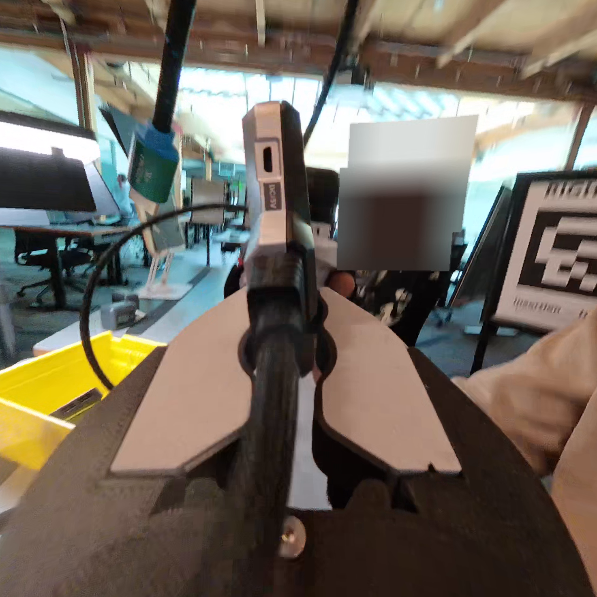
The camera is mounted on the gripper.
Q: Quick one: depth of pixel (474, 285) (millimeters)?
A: Roughly 895 mm from the viewpoint.
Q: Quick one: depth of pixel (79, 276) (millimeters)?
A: Roughly 4127 mm from the viewpoint.
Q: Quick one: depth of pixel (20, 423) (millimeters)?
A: Roughly 353 mm from the viewpoint.
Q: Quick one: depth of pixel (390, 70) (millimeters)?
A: Roughly 4726 mm from the viewpoint.
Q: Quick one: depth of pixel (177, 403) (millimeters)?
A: Roughly 74 mm from the viewpoint.
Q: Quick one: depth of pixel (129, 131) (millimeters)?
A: Roughly 1043 mm from the viewpoint.
